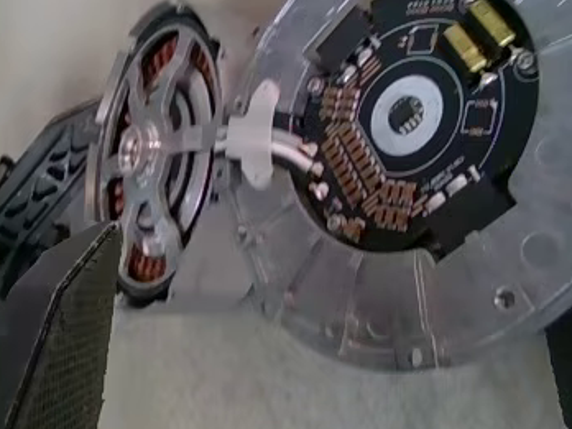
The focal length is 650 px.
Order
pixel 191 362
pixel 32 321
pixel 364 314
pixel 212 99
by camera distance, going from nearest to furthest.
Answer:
1. pixel 32 321
2. pixel 364 314
3. pixel 212 99
4. pixel 191 362

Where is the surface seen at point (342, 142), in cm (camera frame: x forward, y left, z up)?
(11.4, -1.0, 1.3)

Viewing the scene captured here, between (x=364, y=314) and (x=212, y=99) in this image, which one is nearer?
(x=364, y=314)

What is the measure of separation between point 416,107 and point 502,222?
0.081ft

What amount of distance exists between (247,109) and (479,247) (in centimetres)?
5.8

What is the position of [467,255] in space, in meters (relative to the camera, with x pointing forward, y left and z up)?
(0.091, -0.025, -0.005)

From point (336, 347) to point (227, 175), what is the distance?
5.4cm

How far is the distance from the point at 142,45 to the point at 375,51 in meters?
0.09

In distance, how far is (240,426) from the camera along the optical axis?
7.05 inches

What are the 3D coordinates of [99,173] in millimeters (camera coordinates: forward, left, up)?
(184, 54, 12)

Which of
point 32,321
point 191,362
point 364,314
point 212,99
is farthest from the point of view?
point 191,362

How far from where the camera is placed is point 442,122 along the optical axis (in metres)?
0.10

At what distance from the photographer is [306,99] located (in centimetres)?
12.0

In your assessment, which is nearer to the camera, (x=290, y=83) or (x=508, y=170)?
(x=508, y=170)

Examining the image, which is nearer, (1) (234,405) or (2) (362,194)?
(2) (362,194)

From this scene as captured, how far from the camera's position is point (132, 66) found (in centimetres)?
17.6

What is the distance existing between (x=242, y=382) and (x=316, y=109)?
0.09 m

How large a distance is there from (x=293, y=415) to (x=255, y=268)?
0.168 ft

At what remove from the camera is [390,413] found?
138 mm

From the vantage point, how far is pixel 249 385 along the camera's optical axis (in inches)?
7.03

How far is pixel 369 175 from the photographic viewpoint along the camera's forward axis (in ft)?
0.36

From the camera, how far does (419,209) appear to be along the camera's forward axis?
0.330 ft

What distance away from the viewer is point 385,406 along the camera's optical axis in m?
0.14
